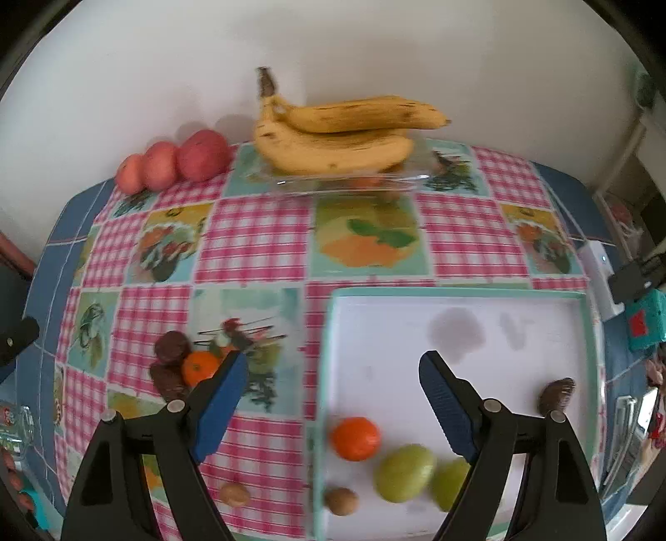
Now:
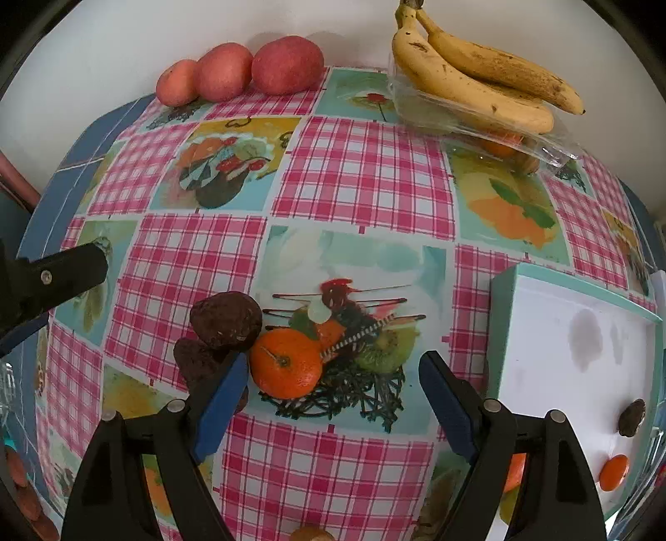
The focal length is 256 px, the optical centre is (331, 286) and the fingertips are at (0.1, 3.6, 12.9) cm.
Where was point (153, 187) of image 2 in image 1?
[125, 267]
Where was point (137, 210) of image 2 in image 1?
[117, 284]
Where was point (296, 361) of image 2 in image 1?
[203, 366]
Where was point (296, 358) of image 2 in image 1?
[203, 365]
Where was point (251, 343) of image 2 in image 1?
[184, 360]
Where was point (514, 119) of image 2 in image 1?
[354, 167]
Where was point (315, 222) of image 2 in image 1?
[218, 284]
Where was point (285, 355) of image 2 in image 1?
[197, 364]
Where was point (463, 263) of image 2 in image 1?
[311, 295]
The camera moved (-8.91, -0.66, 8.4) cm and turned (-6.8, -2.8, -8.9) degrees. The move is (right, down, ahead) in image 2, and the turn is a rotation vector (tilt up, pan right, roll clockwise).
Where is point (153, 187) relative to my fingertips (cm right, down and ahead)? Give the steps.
Same point in image 1: (125, 267)
Lens distortion: too large to triangulate
Estimated depth ≈ 18.0 cm
Right of the camera ≈ -16.4 cm
Down from the camera ≈ -9.1 cm
From the fingertips = (right, down, depth) − fingertips = (-16.4, -9.1, 18.0) − (0.1, 3.6, 12.9) = (-16.5, -12.7, 5.1) cm
Between the fingers? no
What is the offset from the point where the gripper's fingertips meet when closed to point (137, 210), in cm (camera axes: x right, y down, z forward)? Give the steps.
Same point in image 1: (117, 284)
Lens distortion: too large to triangulate
Estimated depth ≈ 17.5 cm
Right of the camera ≈ -17.7 cm
Down from the camera ≈ -6.8 cm
From the fingertips = (right, down, depth) − fingertips = (-17.7, -6.8, 17.5) − (0.1, 3.6, 12.9) = (-17.8, -10.4, 4.6) cm
Between the fingers? no
